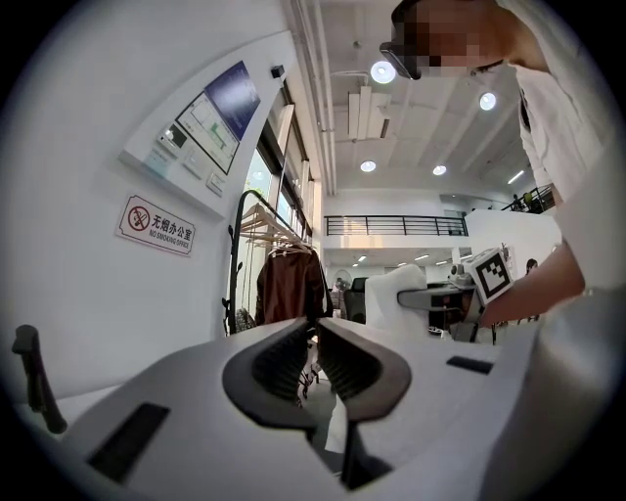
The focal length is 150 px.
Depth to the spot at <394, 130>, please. 3.45 metres
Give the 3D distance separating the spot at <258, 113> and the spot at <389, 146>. 5.20 metres
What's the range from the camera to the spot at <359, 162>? 5.09 metres
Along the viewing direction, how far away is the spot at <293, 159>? 3.33 metres
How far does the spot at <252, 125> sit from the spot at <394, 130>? 4.91 metres
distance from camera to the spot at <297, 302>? 1.09 metres
